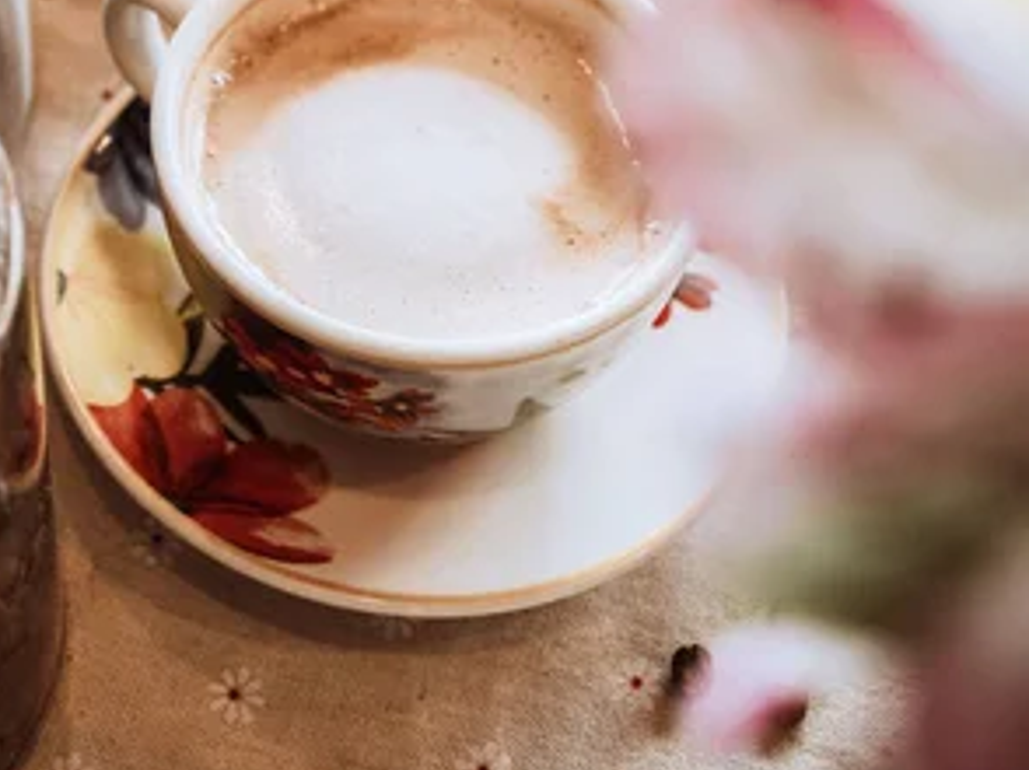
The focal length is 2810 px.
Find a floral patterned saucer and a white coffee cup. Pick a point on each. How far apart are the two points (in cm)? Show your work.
Floral patterned saucer: at (379, 484), depth: about 60.3 cm
White coffee cup: at (323, 341), depth: about 55.9 cm
Difference across the image: about 3.7 cm
Depth difference = 60.3 - 55.9 = 4.4 cm
Distance = sqrt(difference across the image^2 + depth difference^2) = sqrt(3.7^2 + 4.4^2) = 5.7 cm
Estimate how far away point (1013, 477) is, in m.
0.419
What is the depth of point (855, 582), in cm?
43.1
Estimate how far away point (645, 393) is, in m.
0.615
